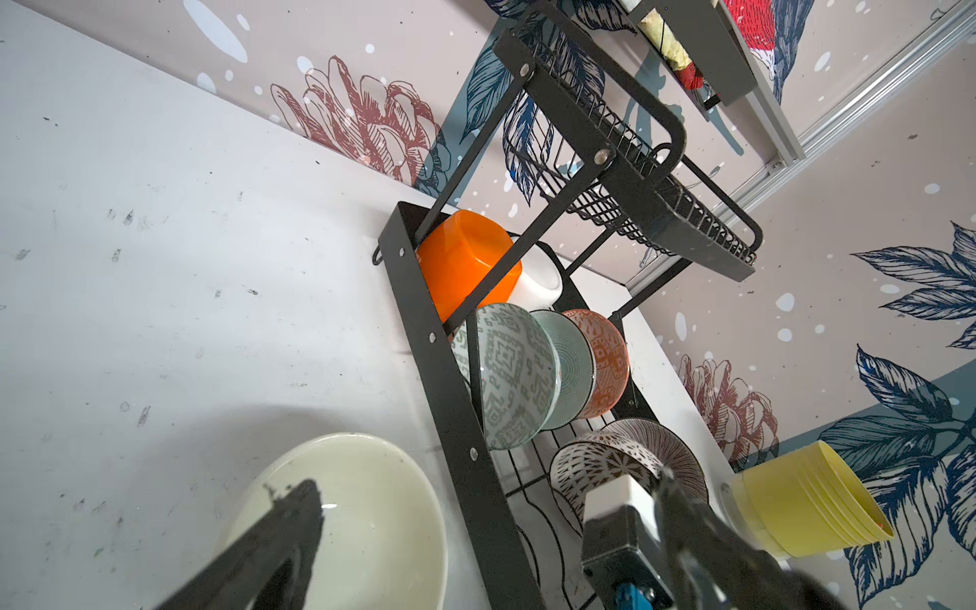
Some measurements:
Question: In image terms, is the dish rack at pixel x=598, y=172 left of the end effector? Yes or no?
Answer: no

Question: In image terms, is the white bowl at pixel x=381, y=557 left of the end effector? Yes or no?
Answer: yes

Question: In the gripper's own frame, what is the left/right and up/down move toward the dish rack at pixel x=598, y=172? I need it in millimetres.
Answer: It's 68 mm to the right and 59 mm up.

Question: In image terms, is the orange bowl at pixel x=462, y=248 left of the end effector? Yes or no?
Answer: yes

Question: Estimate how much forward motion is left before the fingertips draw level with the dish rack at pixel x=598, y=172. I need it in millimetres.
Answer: Close to 146 mm.

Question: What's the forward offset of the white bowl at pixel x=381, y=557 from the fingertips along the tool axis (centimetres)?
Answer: Still 6.9 cm.

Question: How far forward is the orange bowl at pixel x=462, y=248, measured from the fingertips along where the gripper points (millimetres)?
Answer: That'd be 258 mm.

